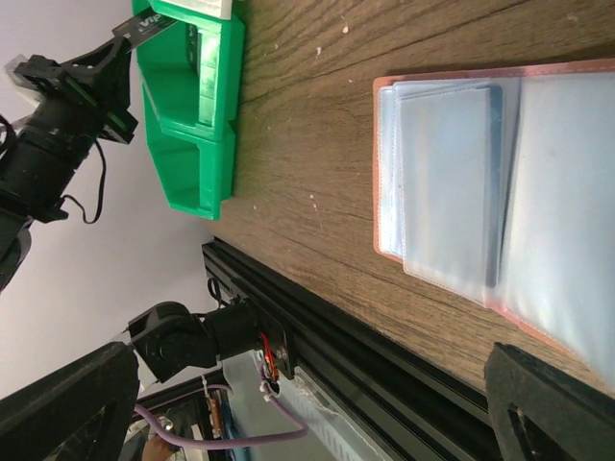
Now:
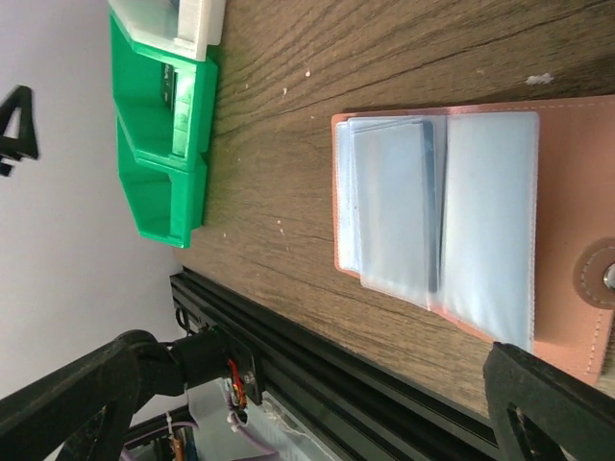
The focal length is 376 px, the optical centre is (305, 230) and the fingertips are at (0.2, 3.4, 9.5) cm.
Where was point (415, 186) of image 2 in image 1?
[475, 165]
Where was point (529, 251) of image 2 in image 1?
out of view
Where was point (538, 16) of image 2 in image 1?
out of view
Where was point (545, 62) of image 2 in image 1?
out of view
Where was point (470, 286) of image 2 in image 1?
[539, 285]
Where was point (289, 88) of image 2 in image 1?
[324, 48]
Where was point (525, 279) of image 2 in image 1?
out of view
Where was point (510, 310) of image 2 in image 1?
[596, 319]
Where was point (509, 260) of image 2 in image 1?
[598, 261]
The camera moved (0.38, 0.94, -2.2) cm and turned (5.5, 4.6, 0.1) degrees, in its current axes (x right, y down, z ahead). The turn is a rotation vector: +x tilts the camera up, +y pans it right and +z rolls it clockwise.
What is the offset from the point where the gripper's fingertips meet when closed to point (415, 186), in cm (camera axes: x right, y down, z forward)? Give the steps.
In image 1: (475, 165)
Lens distortion: small
With the camera's turn undone = (475, 165) rotated by (-5.5, -4.6, -0.1) degrees = (438, 203)
Parallax in x = 438 − 415 = 23 px
Pixels from centre = 438 − 305 = 133 px
Depth = (focal length × move right − pixels from centre × move ahead) / parallax = (376 × 0.38 − 133 × (-2.2)) / 23 = (142.88 − (-292.6)) / 23 = 435.48 / 23 = 18.9 cm
Right of the camera = (x − centre x) × depth / focal length = (415 − 305) × 18.9 / 376 = 5.5 cm
Down from the camera = (y − centre y) × depth / focal length = (186 − 230) × 18.9 / 376 = -2.2 cm
From the fingertips = (right, down, depth) − fingertips = (5.5, -2.2, 18.9) − (0.2, 3.4, 9.5) = (5.3, -5.6, 9.4) cm
Would the fingertips close on that exact spot? no
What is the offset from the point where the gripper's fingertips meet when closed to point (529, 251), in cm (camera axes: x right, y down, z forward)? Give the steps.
In image 1: out of view, so can't triangulate
Depth ≈ 13.7 cm
Right of the camera = (x − centre x) × depth / focal length = (529 − 305) × 13.7 / 376 = 8.2 cm
Down from the camera = (y − centre y) × depth / focal length = (251 − 230) × 13.7 / 376 = 0.8 cm
From the fingertips = (right, down, depth) − fingertips = (8.2, 0.8, 13.7) − (0.2, 3.4, 9.5) = (8.0, -2.6, 4.2) cm
Would the fingertips close on that exact spot? no
